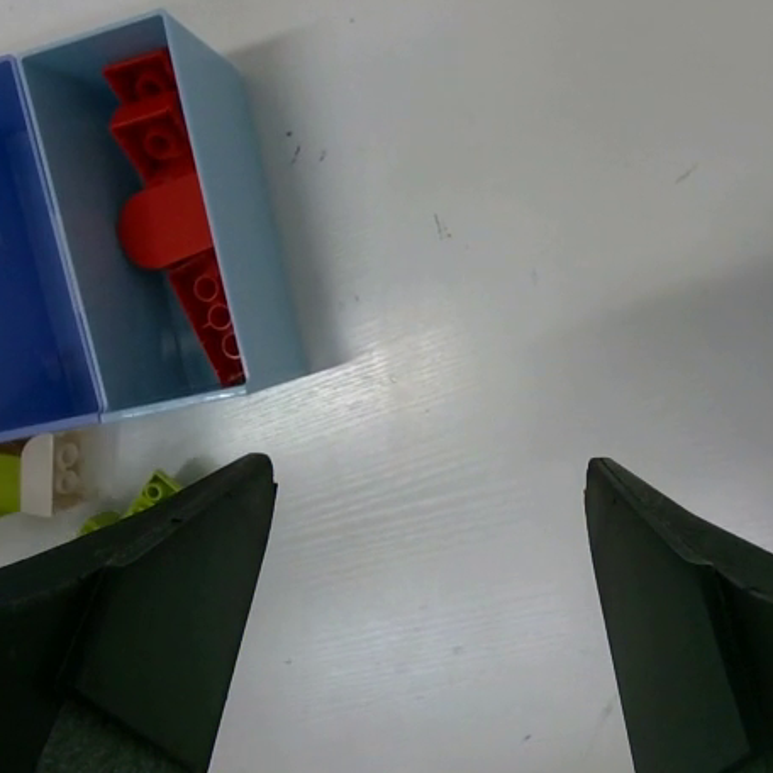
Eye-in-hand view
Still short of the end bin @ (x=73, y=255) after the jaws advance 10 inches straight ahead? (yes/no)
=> no
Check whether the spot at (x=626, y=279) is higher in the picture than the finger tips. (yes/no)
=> yes
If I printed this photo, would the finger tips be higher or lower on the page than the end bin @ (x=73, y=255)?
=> lower
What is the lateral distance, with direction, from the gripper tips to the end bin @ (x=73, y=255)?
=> 6.6 inches left
